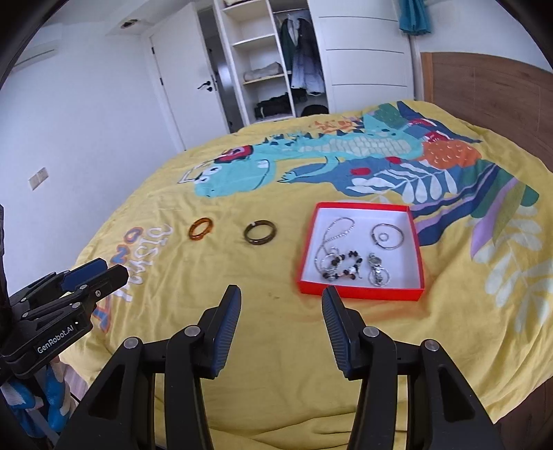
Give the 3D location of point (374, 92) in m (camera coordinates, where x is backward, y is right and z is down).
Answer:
(-1.253, 0.716, -1.101)

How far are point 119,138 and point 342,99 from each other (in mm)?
2018

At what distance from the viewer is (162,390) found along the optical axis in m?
0.238

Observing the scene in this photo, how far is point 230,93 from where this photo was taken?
68.50 inches

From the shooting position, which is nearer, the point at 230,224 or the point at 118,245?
the point at 230,224

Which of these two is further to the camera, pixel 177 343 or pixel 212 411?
pixel 212 411

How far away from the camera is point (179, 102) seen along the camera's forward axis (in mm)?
1813

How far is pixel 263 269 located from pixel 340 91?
5.037 feet

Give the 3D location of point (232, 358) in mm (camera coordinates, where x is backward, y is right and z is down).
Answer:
(-278, -74, 183)

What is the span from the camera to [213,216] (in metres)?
0.574

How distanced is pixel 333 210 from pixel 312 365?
319mm

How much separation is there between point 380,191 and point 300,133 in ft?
2.062

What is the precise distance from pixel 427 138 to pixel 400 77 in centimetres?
106.0

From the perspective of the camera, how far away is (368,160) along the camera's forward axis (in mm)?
621

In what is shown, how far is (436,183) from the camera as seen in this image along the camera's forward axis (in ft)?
1.507

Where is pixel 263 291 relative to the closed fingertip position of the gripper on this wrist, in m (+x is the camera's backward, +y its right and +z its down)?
(-0.235, -0.031, 0.060)

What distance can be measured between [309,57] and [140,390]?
5.969ft

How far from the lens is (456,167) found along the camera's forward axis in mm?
448

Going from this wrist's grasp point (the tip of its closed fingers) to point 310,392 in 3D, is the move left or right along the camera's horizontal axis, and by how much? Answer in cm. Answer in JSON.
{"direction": "right", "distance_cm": 3.7}

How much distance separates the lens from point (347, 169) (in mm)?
609

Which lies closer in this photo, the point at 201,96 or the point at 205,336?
the point at 205,336

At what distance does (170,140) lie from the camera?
2178 mm

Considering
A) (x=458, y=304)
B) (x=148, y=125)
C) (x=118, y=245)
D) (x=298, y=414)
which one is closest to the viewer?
(x=298, y=414)

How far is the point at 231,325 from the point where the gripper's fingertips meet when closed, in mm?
42

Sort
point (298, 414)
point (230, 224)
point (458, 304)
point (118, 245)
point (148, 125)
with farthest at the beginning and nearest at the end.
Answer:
1. point (148, 125)
2. point (118, 245)
3. point (230, 224)
4. point (458, 304)
5. point (298, 414)

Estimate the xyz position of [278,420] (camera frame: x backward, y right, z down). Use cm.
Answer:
(-20.0, -0.3, 23.8)

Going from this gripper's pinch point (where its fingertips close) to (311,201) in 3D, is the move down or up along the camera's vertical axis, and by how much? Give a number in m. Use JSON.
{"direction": "up", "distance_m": 0.124}
